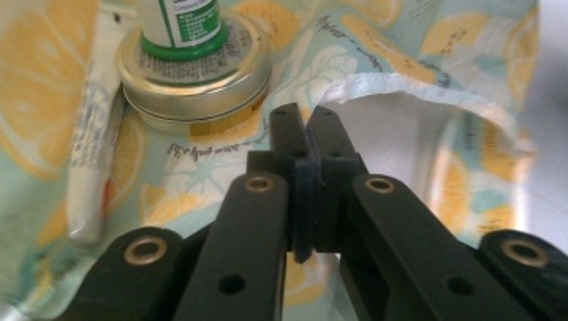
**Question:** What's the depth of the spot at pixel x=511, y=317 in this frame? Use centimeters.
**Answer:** 4.8

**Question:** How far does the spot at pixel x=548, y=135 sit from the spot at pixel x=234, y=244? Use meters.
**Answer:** 0.259

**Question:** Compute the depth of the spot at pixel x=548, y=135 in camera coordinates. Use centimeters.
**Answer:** 23.6

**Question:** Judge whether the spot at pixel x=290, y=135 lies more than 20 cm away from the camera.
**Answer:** No.

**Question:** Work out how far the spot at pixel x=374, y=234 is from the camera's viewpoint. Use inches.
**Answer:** 2.7

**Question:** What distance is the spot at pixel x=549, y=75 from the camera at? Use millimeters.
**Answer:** 263

